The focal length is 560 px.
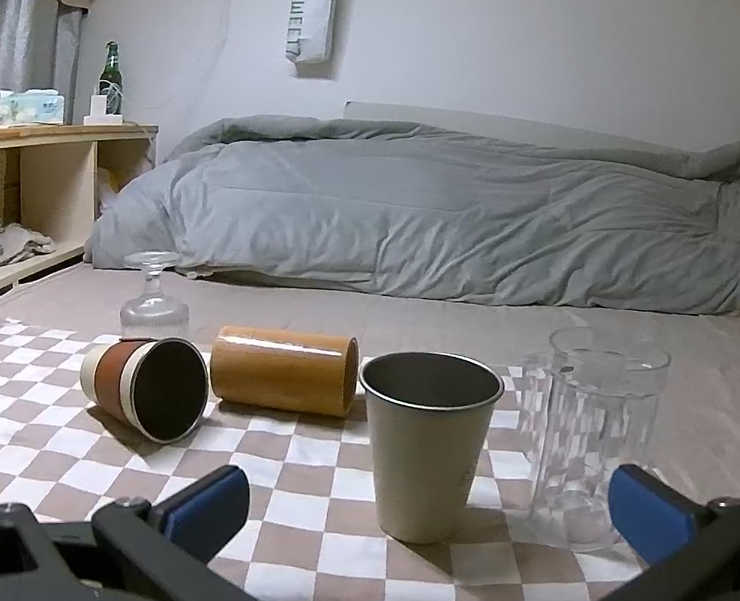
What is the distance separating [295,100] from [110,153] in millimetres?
572

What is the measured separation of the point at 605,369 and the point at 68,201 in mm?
1329

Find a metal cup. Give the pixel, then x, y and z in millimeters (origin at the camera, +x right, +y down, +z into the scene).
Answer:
(427, 441), at (30, 75, 292)

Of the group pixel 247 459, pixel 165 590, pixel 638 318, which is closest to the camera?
pixel 165 590

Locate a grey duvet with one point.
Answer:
(459, 216)

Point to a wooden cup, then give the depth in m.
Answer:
(287, 370), 0.462 m

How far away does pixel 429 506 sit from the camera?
0.31m

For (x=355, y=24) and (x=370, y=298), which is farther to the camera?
(x=355, y=24)

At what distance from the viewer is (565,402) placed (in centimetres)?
30.0

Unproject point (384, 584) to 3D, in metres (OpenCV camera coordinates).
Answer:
(0.005, 0.160, 0.288)

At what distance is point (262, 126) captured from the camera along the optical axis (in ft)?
4.61

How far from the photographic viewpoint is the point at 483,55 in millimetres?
1413

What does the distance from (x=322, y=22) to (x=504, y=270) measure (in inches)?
31.56

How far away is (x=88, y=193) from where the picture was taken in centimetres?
123.3

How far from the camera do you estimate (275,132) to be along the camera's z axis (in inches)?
55.24

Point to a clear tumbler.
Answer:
[594,433]

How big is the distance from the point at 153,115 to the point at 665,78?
1502 mm

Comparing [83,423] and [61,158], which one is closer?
[83,423]

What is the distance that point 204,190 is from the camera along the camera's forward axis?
1188 millimetres

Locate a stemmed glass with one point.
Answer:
(153,305)

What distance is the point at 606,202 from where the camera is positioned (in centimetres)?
123.8

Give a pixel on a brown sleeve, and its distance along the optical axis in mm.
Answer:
(111,378), 411 mm

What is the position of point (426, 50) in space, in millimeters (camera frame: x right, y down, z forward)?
(141, -688, 1421)
